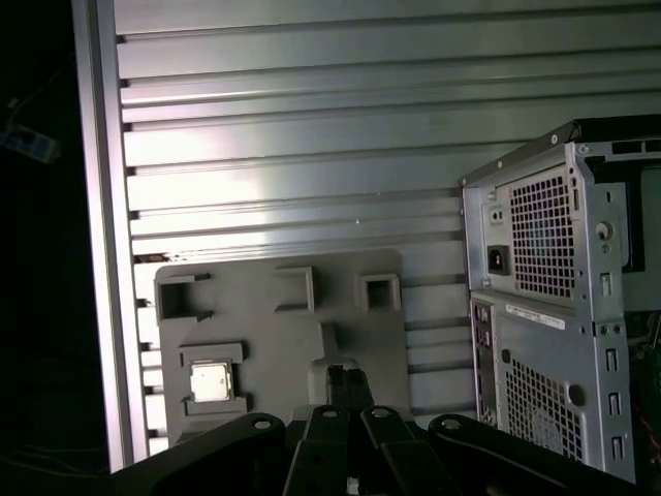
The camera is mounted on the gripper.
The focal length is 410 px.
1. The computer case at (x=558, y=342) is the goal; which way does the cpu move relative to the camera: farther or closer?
Closer
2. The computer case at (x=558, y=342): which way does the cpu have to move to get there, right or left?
Right
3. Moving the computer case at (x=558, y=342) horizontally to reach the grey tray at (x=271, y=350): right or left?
Left
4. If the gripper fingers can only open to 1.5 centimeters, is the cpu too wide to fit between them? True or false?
True
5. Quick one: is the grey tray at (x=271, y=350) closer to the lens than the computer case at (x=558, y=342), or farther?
Farther
